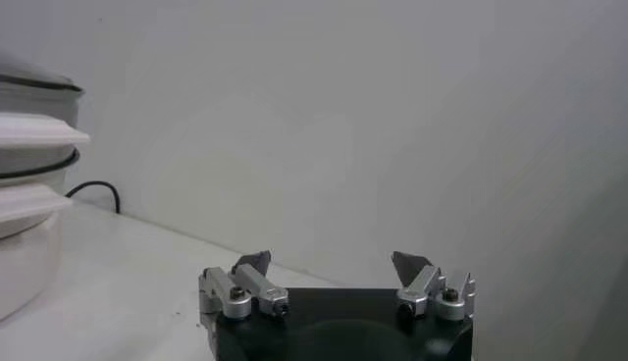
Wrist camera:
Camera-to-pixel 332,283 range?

21.1 inches

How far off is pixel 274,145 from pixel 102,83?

12.9 inches

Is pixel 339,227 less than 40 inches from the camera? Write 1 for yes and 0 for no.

1

